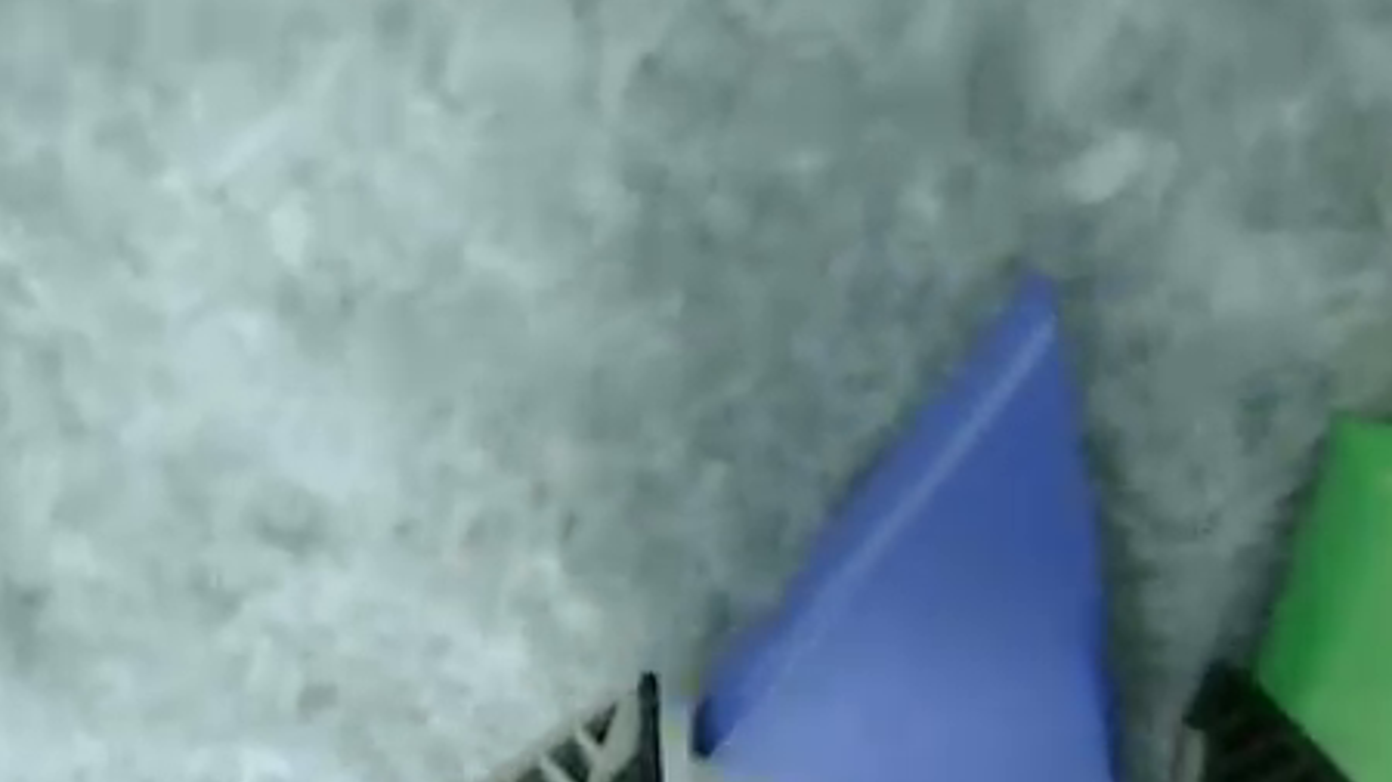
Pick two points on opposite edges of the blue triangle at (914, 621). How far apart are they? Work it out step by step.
Actual size ≈ 3.0 cm
Opposite edges: (738, 640), (1101, 601)
Apparent size = sqrt((1101 - 738)^2 + (640 - 601)^2) = 365 px
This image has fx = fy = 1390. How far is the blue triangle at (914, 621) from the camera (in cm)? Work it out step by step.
Depth = focal length * actual size / apparent size = 1390 * 3.0 / 365 = 11.4 cm
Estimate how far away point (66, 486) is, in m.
0.107
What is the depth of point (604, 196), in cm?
9.4
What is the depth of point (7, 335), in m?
0.099
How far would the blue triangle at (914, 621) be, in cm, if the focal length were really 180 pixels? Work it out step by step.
Depth = focal length * actual size / apparent size = 180 * 3.0 / 365 = 1.5 cm
